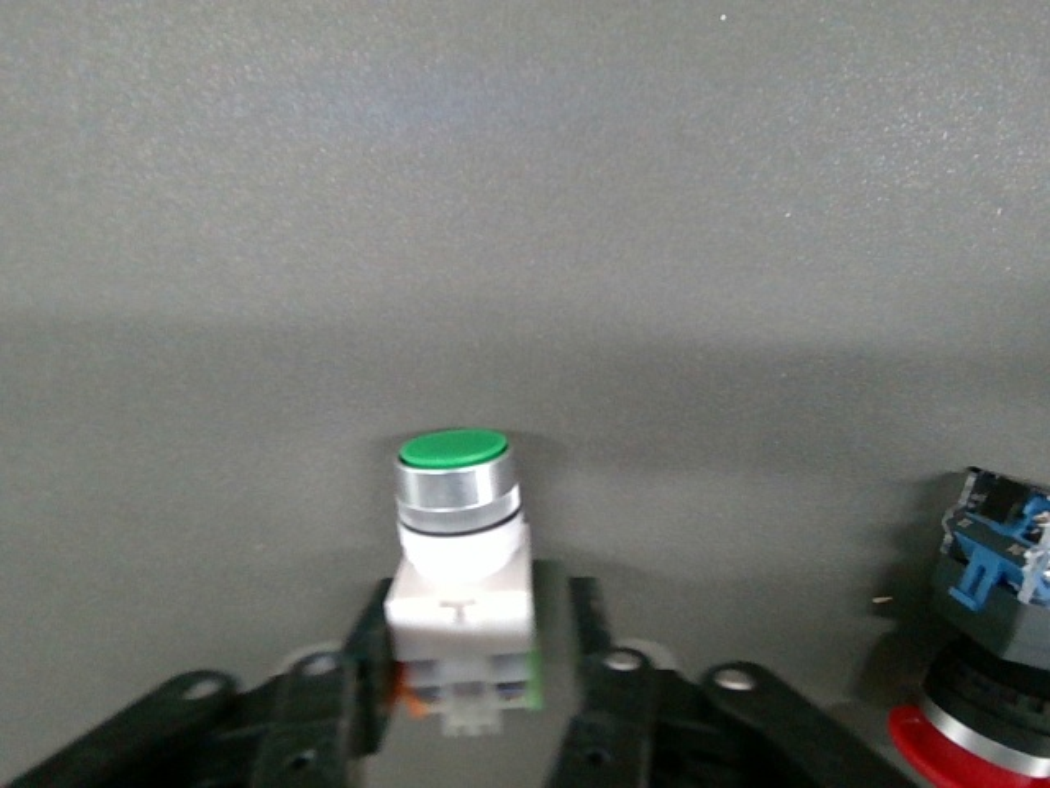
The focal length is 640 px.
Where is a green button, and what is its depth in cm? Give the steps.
Position in the image: (447, 450)
Endpoints: (399, 454), (507, 444)
Size in pixels = √((507 − 399)² + (454 − 444)²) = 108 px
Physical size ≈ 2.4 cm
Distance from the camera = focal length × physical size / size in pixels = 640 × 2.4 / 108 = 14.2 cm
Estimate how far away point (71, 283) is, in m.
0.152
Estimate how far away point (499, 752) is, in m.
0.184
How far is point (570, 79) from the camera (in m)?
0.142
